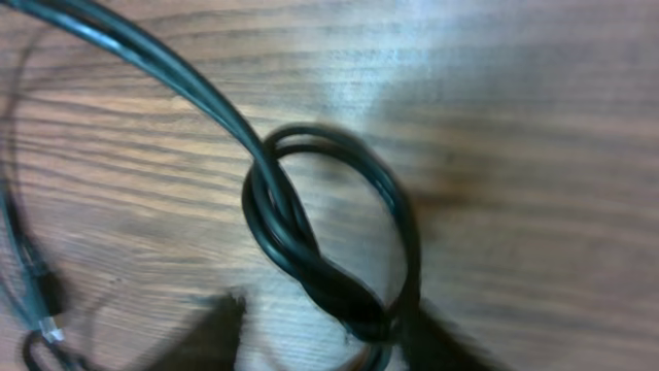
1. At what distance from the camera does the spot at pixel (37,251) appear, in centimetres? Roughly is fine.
About 18 centimetres.
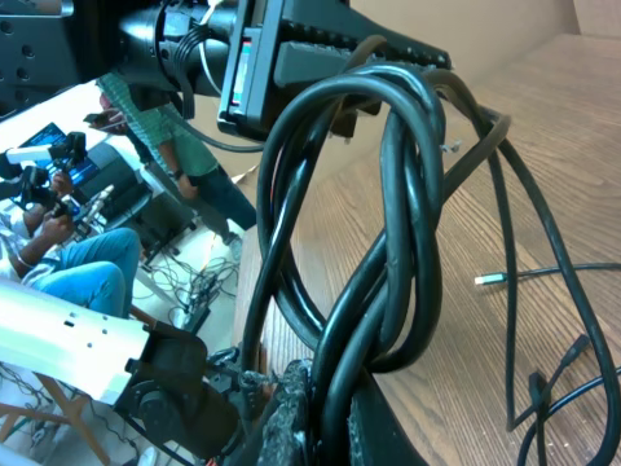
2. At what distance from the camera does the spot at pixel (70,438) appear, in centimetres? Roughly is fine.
About 237 centimetres.
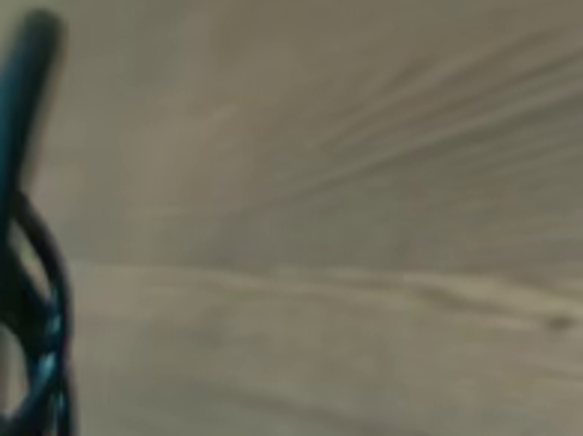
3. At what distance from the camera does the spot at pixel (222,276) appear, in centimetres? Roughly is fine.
About 63 centimetres.
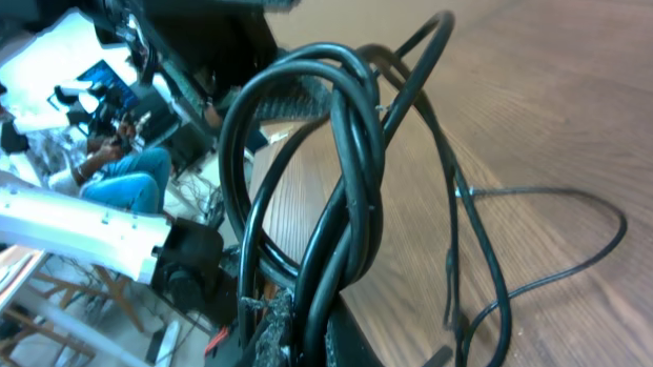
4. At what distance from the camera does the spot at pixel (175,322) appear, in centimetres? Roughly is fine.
About 190 centimetres.
